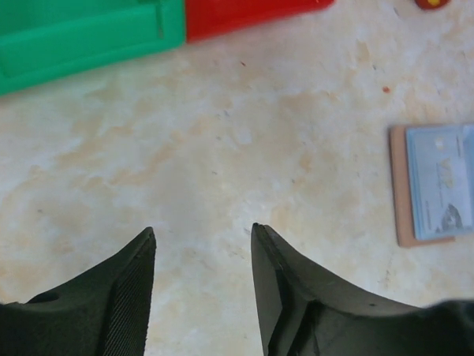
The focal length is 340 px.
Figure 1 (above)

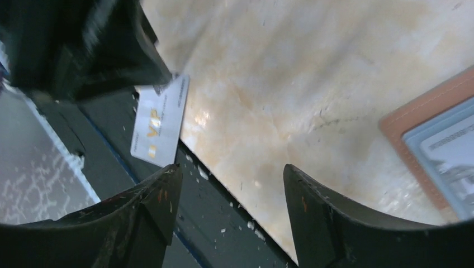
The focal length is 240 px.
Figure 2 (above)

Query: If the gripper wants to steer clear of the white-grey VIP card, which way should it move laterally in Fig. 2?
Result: right
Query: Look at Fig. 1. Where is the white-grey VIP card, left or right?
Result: right
